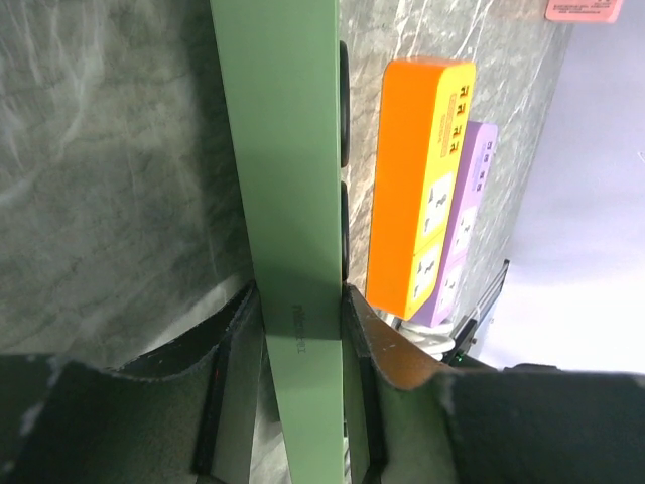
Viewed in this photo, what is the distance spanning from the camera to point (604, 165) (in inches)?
23.79

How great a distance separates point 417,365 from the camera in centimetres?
7.4

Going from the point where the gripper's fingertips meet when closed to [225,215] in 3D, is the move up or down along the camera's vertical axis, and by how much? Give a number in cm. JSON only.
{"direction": "up", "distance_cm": 2.9}

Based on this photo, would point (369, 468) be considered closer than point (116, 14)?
Yes

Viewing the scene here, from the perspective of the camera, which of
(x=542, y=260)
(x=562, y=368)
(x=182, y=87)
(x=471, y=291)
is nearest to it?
(x=182, y=87)

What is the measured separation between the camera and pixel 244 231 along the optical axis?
0.158 meters

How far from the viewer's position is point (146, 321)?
5.29 inches

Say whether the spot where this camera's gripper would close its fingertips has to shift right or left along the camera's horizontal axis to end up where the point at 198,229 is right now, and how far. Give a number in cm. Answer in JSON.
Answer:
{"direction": "left", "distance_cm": 3.7}

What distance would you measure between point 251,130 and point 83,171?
4.6 centimetres

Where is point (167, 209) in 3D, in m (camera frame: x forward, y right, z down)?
(0.126, -0.049, -0.011)

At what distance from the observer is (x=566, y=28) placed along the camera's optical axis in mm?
514

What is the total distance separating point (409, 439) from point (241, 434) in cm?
7.0

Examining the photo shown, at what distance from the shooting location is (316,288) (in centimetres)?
12.7

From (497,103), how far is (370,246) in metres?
0.227

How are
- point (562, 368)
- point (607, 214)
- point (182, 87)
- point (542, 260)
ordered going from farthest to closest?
1. point (562, 368)
2. point (542, 260)
3. point (607, 214)
4. point (182, 87)

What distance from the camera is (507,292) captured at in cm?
80.1

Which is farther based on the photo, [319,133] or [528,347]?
[528,347]

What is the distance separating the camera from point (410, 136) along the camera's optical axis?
0.672 ft

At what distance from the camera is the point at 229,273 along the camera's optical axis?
0.159m

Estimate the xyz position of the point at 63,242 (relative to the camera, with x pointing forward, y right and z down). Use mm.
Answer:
(104, -69, -1)

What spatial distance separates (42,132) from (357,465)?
10.5cm

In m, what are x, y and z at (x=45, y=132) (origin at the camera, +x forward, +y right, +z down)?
(0.093, -0.066, -0.027)

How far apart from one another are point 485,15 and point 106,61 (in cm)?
27.8

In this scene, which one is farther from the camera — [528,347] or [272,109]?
[528,347]

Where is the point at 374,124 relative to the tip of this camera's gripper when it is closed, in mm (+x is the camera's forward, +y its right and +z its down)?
(60, 34, -81)

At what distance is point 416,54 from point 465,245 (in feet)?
0.504

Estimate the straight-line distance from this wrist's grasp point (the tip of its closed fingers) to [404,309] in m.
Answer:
0.125
